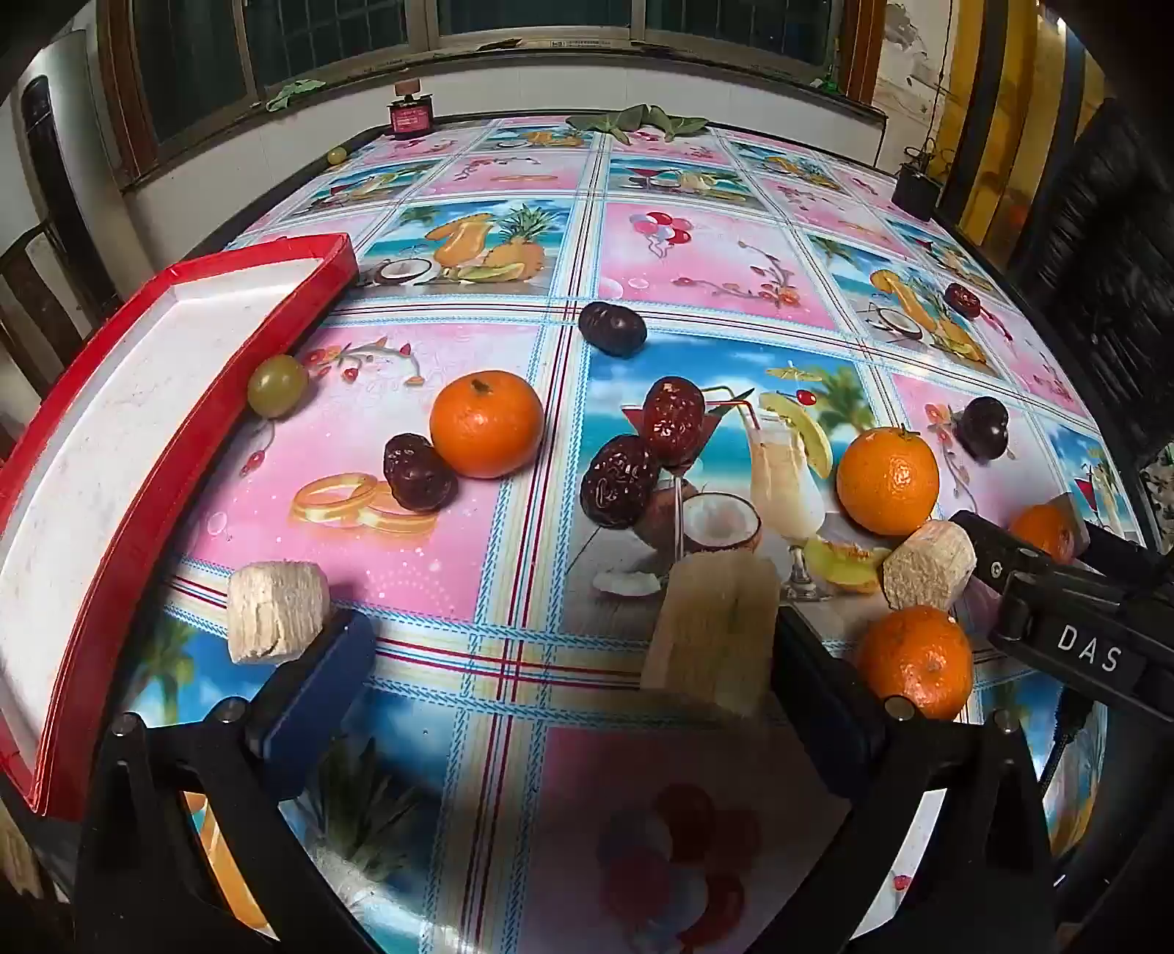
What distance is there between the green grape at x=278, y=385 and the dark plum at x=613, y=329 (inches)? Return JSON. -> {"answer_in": 5.2}
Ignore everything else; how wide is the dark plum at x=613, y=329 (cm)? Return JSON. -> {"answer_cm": 2.7}
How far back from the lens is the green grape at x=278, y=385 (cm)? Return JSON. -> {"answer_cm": 14.7}
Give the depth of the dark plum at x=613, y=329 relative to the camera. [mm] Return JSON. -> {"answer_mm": 164}
